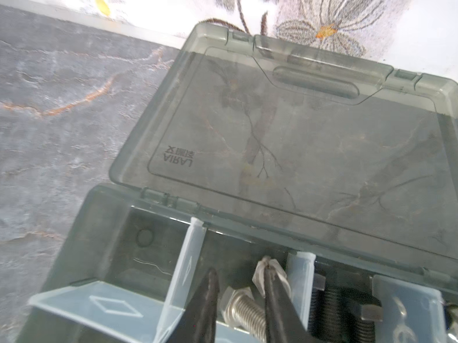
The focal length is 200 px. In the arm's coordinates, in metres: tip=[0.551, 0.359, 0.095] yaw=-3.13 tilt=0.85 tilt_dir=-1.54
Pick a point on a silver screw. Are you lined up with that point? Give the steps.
Silver screw: pixel (244, 310)
Spot straight below the gripper: (238, 267)
Gap right in the picture ≈ 0.004 m
Gap up in the picture ≈ -0.022 m
Picture right, in the arm's axes = (cos(yaw), sin(yaw)) = (cos(-3.13), sin(-3.13)) = (-1.000, -0.012)
Picture up, in the arm's axes = (-sin(yaw), cos(yaw)) = (0.012, -1.000)
Move = gap right × picture right + gap up × picture up = 0.004 × (-1.000, -0.012) + (-0.022) × (0.012, -1.000) = (-0.004, 0.022) m
New position = tip + move = (0.551, 0.359) + (-0.004, 0.022) = (0.547, 0.381) m
Distance to move = √((-0.004)² + 0.022²) = 0.022 m
Lined up (within 0.02 m)? 0.022 ≥ 0.02, so no
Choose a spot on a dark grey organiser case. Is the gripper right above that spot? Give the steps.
Dark grey organiser case: pixel (98, 229)
Spot straight below the gripper: (238, 267)
Gap right in the picture ≈ -0.104 m
Gap up in the picture ≈ 0.026 m
Picture right, in the arm's axes = (cos(yaw), sin(yaw)) = (cos(-3.13), sin(-3.13)) = (-1.000, -0.012)
Picture up, in the arm's axes = (-sin(yaw), cos(yaw)) = (0.012, -1.000)
Move = gap right × picture right + gap up × picture up = -0.104 × (-1.000, -0.012) + 0.026 × (0.012, -1.000) = (0.104, -0.025) m
New position = tip + move = (0.551, 0.359) + (0.104, -0.025) = (0.655, 0.334) m
Distance to move = √(0.104² + (-0.025)²) = 0.107 m
Lined up (within 0.02 m)? 0.107 ≥ 0.02, so no
